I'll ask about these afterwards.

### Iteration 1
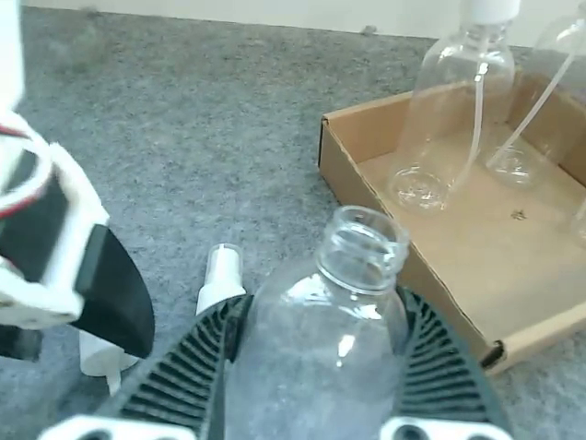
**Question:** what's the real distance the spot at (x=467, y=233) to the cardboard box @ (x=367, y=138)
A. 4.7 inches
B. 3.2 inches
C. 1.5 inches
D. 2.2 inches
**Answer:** B. 3.2 inches


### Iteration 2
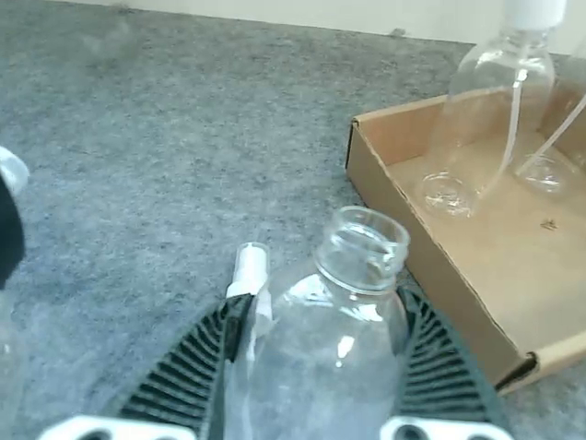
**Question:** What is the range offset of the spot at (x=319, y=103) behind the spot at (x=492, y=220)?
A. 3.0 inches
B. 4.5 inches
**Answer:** A. 3.0 inches

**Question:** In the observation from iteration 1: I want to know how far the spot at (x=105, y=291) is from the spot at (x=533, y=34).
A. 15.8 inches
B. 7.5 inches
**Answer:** A. 15.8 inches

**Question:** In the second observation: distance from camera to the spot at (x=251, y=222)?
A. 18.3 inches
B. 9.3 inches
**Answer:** B. 9.3 inches

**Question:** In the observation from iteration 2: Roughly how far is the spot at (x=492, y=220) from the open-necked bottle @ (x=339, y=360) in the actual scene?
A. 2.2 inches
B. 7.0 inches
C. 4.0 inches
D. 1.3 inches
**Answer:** B. 7.0 inches

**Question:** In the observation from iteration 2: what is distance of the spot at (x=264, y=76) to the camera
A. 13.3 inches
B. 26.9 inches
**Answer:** A. 13.3 inches

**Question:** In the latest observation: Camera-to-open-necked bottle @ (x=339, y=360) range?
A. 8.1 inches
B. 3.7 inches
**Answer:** B. 3.7 inches

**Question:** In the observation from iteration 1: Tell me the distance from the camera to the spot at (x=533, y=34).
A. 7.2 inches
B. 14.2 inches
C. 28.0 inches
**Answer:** B. 14.2 inches

